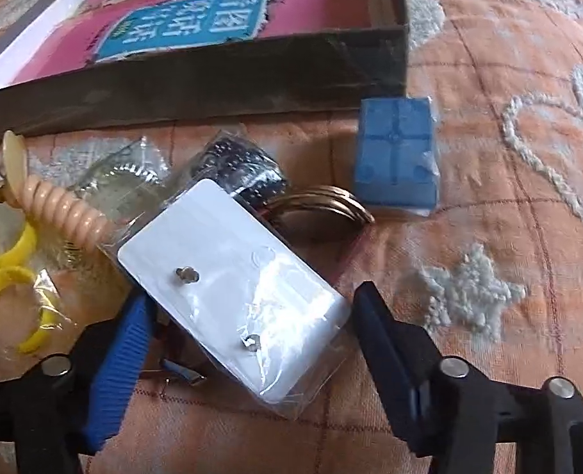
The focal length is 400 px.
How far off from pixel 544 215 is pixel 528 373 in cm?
5.8

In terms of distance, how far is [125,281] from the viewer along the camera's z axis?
0.460 ft

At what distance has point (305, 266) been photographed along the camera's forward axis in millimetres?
114

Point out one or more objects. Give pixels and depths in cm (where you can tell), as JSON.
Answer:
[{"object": "white earring card", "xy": [232, 275], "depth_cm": 10.8}, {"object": "blue box", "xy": [396, 154], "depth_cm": 13.3}, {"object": "bag", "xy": [8, 282], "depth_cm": 13.3}, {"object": "peach spiral tie", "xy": [60, 211]}]

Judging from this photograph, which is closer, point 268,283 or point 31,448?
point 31,448

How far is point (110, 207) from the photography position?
15.7cm

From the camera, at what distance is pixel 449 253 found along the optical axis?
0.13 meters

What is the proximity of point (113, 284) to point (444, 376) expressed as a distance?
0.405ft

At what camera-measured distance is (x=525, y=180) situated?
134 mm

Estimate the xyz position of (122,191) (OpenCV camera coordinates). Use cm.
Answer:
(-7.2, -1.9, 15.7)

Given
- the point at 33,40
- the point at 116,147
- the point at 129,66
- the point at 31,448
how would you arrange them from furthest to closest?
1. the point at 33,40
2. the point at 116,147
3. the point at 129,66
4. the point at 31,448

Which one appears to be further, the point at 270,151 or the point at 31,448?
the point at 270,151

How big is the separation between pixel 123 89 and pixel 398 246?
14.0cm

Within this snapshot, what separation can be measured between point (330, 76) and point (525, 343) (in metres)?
0.12

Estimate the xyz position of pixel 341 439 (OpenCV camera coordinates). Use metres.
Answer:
(0.016, 0.060, 0.106)

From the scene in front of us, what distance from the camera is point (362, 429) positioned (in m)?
0.11

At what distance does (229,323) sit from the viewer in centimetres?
10.3

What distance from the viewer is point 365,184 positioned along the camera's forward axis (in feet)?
0.43
